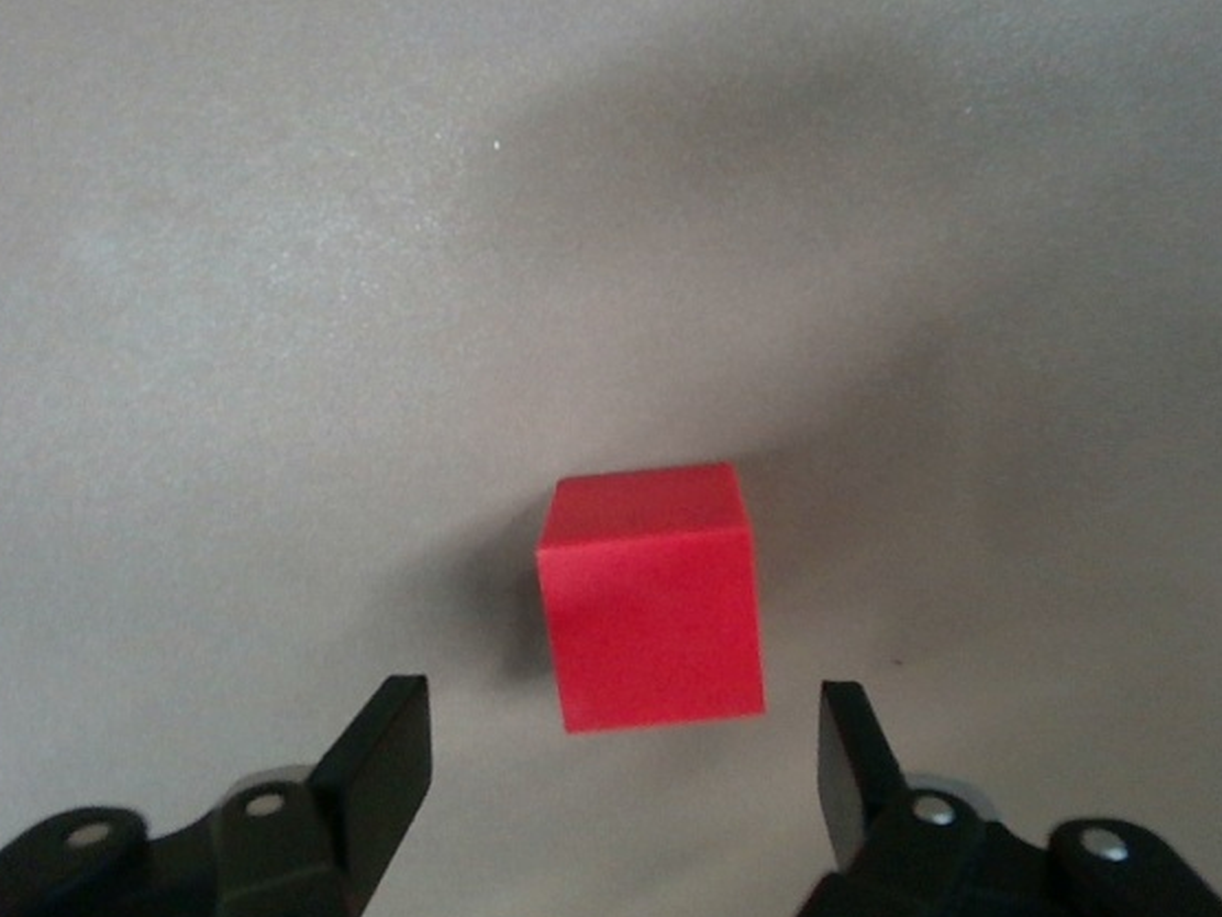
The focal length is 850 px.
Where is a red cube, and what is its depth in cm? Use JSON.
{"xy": [642, 550], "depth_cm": 14.2}
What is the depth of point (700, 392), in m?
0.170
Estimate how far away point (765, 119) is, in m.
0.157
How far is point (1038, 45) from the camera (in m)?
0.155
